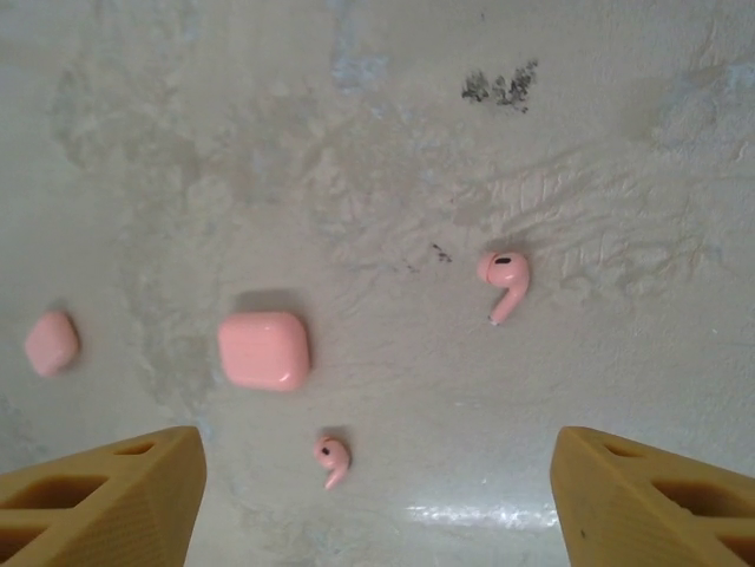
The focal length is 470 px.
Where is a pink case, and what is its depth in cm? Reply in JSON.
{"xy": [263, 345], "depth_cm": 25.3}
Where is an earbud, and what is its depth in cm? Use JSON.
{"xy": [332, 454], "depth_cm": 24.8}
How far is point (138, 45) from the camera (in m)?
0.304
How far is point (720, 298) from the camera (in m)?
0.163
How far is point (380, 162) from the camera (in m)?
0.224
